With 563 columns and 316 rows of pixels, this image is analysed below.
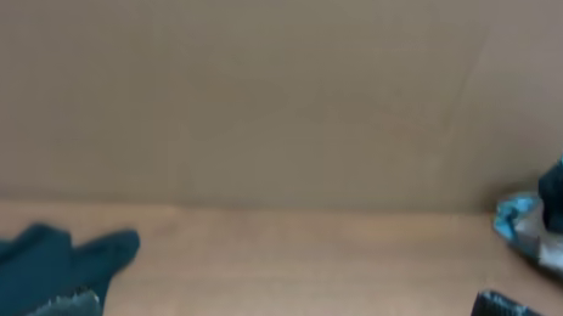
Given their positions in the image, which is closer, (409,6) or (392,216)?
(409,6)

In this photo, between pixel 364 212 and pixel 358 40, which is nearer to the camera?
pixel 358 40

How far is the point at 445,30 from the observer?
533 millimetres

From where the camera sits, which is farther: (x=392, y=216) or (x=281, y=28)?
(x=392, y=216)

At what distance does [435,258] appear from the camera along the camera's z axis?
0.59 m

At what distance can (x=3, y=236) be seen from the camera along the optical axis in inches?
21.00

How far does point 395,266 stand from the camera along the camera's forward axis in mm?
563

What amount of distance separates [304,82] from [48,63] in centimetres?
33.3

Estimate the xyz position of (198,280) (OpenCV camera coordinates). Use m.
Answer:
(-0.105, 0.156, 0.502)

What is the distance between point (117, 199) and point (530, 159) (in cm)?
70.1

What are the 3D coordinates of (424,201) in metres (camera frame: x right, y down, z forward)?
(0.256, 0.077, 0.700)

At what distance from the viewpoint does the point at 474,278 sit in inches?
21.92

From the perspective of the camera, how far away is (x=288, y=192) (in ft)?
2.15

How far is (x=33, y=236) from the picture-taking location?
0.51 m

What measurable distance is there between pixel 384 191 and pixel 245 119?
0.904ft

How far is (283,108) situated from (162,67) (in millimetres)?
174

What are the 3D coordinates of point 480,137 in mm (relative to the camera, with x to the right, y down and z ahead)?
(325, -33, 639)

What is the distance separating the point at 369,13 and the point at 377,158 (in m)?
0.23

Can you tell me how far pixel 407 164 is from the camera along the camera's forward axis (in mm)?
650

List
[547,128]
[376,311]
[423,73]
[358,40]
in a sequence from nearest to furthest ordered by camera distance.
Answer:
[376,311] < [358,40] < [423,73] < [547,128]

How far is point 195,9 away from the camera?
48.7cm

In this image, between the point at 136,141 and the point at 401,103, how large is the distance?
15.52 inches

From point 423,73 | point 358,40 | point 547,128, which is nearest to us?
point 358,40
